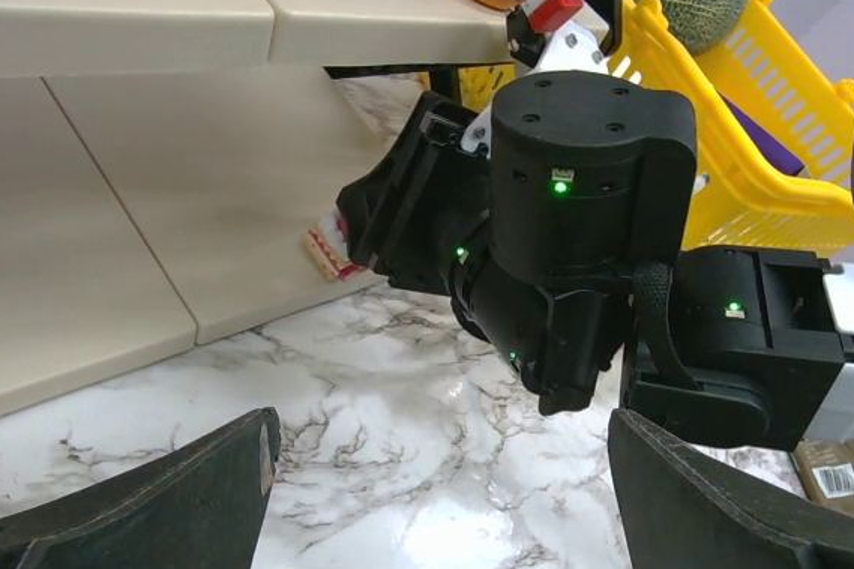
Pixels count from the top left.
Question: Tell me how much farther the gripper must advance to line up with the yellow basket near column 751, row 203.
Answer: 20.9cm

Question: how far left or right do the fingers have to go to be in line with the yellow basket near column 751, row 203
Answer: Right: 17.7cm

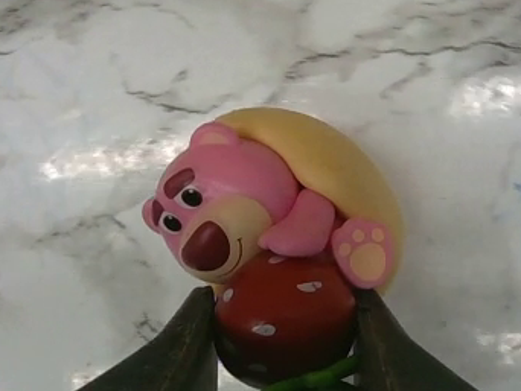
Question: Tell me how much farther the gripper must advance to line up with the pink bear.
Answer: 0.6cm

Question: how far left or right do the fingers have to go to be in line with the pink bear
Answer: Left: 1.3cm

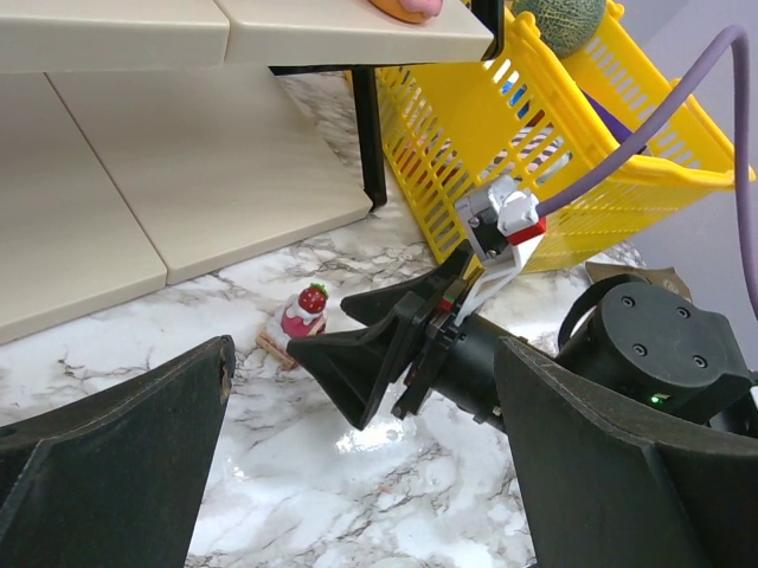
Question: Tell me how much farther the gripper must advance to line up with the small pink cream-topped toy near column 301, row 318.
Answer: 13.2cm

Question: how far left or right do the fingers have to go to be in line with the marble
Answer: Left: 5.1cm

